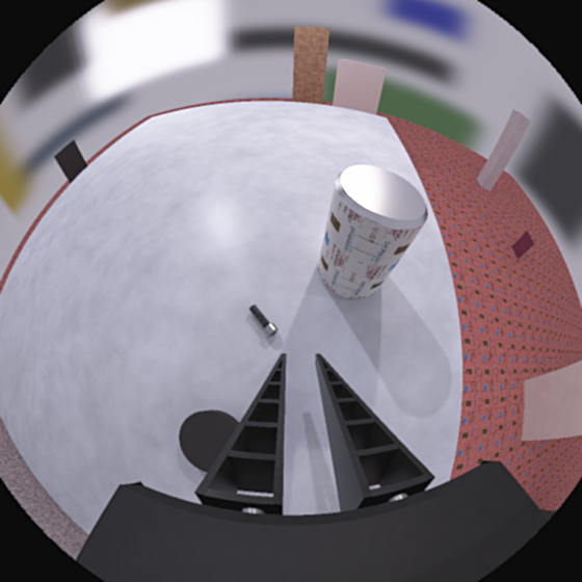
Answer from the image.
**Report the depth value at the surface at (x=394, y=397). Use a full sentence.**
In camera coordinates, the surface at (x=394, y=397) has a depth of 7 in.

**If I drew a straight line from the can located at (x=368, y=230) to the surface at (x=255, y=390), how long would it be? Use a full sentence.**
As the crow flies, the can located at (x=368, y=230) to the surface at (x=255, y=390) is 6 in.

**How far does the bolt located at (x=263, y=321) sit from the cap located at (x=206, y=437)? Use a full sentence.**
Between the cap located at (x=206, y=437) and the bolt located at (x=263, y=321), the distance is 4 in.

**Looking at this photo, what's the depth of the bolt located at (x=263, y=321)? Use a full sentence.**
Measured from the camera, the bolt located at (x=263, y=321) is 7 in away.

